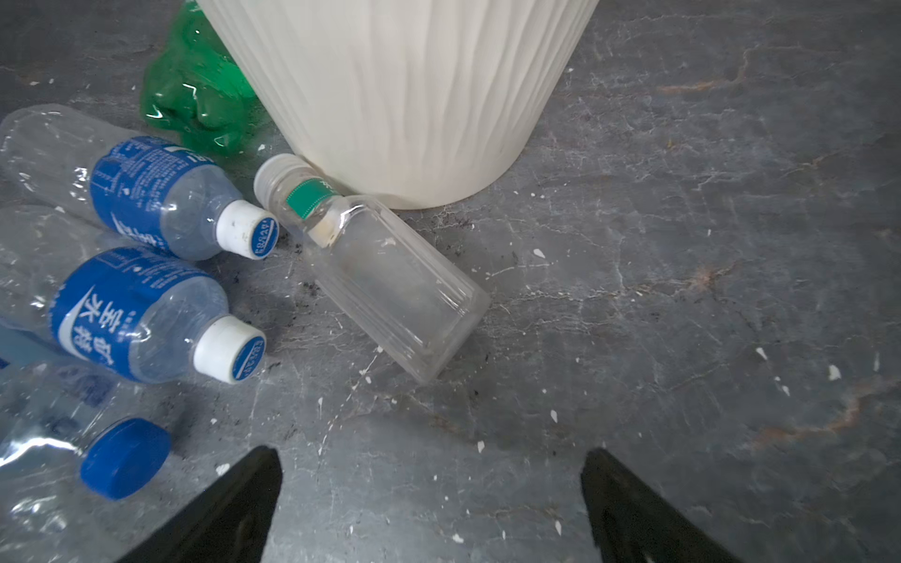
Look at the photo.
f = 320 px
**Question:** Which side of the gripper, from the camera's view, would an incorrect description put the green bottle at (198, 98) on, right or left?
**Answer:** Right

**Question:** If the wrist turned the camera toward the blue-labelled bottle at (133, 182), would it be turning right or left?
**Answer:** Left

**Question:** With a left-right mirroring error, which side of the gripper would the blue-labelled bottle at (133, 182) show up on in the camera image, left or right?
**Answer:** Right

